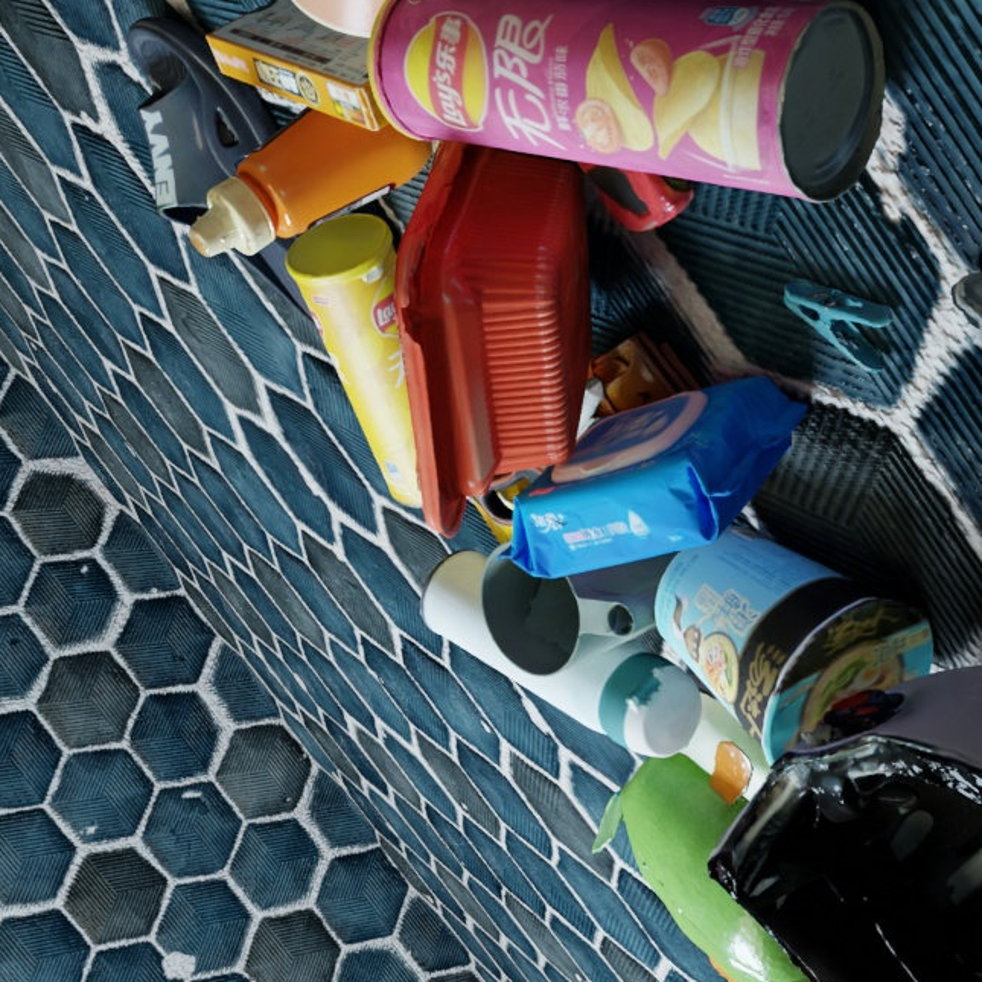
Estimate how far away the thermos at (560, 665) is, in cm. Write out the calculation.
Opposite edges: (437, 565), (699, 722)
Actual size across the view ≈ 20.6 cm
Apparent size = √((699 − 437)² + (722 − 565)²) = 305 px
Focal length ≈ 1400 px
Distance from the camera = focal length × actual size / apparent size = 1400 × 20.6 / 305 = 94.6 cm
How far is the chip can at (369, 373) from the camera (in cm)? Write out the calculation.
Opposite edges: (297, 236), (421, 504)
Actual size across the view ≈ 20.5 cm
Apparent size = √((421 − 297)² + (504 − 236)²) = 295 px
Distance from the camera = focal length × actual size / apparent size = 1400 × 20.5 / 295 = 97.3 cm
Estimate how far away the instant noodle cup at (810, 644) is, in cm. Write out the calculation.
Opposite edges: (656, 590), (930, 670)
Actual size across the view ≈ 15.1 cm
Apparent size = √((930 − 656)² + (670 − 590)²) = 285 px
Distance from the camera = focal length × actual size / apparent size = 1400 × 15.1 / 285 = 74.2 cm
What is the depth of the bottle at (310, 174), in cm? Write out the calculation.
Opposite edges: (197, 251), (428, 143)
Actual size across the view ≈ 14.0 cm
Apparent size = √((428 − 197)² + (251 − 143)²) = 255 px
Distance from the camera = focal length × actual size / apparent size = 1400 × 14.0 / 255 = 76.9 cm
